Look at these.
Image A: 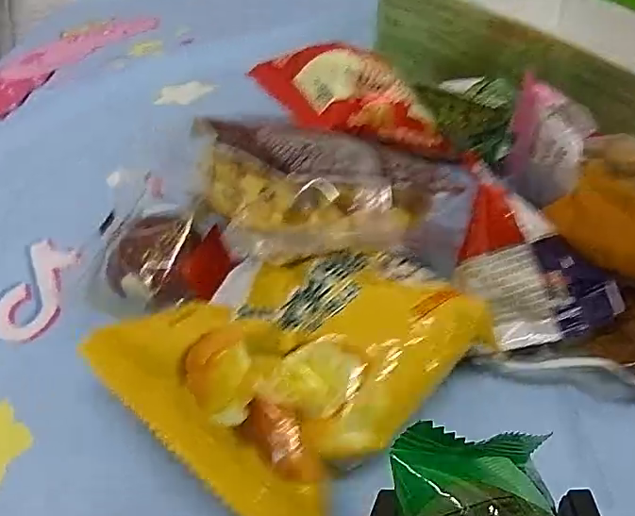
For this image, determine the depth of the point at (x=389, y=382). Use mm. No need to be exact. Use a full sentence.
The distance from the camera to the point at (x=389, y=382) is 147 mm.

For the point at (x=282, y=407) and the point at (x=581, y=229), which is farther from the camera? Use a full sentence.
Of the point at (x=282, y=407) and the point at (x=581, y=229), the one farther from the camera is the point at (x=581, y=229).

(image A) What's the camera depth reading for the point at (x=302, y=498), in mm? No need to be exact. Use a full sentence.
The camera is separated from the point at (x=302, y=498) by 136 mm.

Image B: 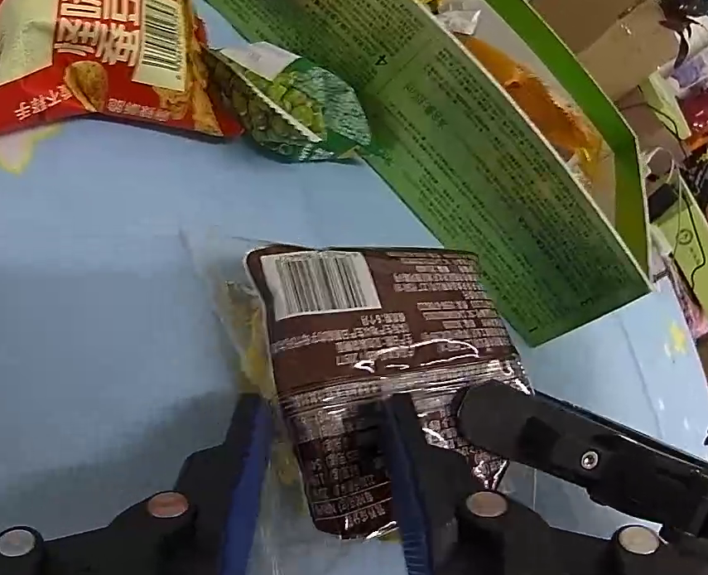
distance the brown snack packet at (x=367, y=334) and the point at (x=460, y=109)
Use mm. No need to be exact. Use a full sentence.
Going straight from the brown snack packet at (x=367, y=334) to the point at (x=460, y=109) covers 106 mm.

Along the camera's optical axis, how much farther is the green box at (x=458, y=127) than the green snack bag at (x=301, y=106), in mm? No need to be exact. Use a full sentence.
The distance from the camera to the green box at (x=458, y=127) exceeds that to the green snack bag at (x=301, y=106) by 34 mm.

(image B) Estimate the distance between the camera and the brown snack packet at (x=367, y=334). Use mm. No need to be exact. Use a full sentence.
Along the camera's viewing axis, the brown snack packet at (x=367, y=334) is 132 mm out.

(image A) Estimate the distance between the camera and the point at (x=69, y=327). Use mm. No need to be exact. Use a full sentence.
The camera depth at the point at (x=69, y=327) is 212 mm.

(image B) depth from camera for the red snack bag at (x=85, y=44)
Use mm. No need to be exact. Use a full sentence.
The red snack bag at (x=85, y=44) appears at a camera distance of 123 mm.

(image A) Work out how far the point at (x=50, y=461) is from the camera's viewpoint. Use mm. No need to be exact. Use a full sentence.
The point at (x=50, y=461) sits 168 mm from the camera.

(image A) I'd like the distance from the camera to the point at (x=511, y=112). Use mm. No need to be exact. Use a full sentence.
Judging by eye, the point at (x=511, y=112) is 238 mm from the camera.

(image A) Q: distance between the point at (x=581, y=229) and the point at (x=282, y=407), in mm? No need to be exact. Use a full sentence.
Going straight from the point at (x=581, y=229) to the point at (x=282, y=407) covers 104 mm.

